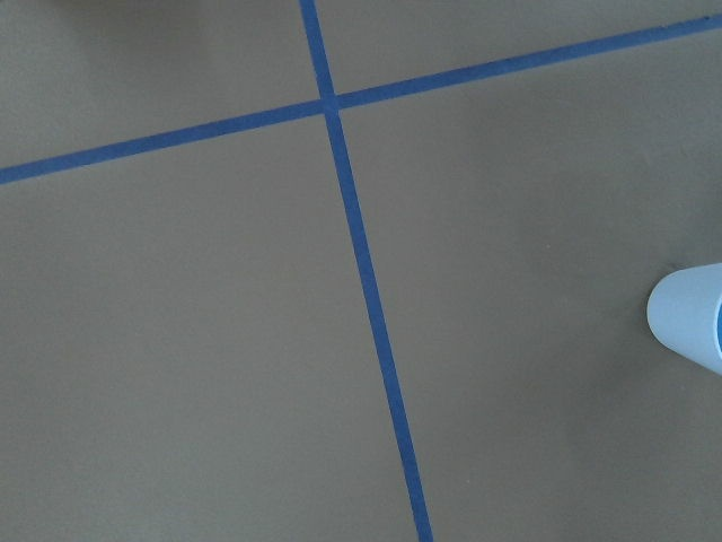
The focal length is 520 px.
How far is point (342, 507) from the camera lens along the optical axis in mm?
363

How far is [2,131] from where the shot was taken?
1.130 ft

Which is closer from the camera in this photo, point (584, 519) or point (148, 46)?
point (148, 46)

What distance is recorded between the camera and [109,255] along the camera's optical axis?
35.0 centimetres

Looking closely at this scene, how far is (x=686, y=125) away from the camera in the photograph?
359 mm

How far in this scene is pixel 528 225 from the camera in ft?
1.177

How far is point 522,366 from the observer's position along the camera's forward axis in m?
0.363

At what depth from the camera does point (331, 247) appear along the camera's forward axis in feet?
1.164

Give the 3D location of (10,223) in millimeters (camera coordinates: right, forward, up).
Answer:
(-233, 347, 34)

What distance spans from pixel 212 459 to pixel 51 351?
130 millimetres

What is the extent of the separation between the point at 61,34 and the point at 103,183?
0.101 metres

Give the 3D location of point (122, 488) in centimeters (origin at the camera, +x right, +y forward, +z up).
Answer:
(-16.3, 35.8, -14.6)

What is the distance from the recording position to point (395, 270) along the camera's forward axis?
35.7 centimetres

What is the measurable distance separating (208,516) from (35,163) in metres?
0.265

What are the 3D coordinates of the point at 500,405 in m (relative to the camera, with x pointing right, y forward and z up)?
(0.096, 0.364, -0.091)

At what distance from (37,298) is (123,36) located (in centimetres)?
18.3

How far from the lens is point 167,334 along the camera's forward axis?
1.162ft

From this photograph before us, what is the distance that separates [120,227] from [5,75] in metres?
0.124

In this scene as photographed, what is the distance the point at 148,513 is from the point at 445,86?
35.4 centimetres
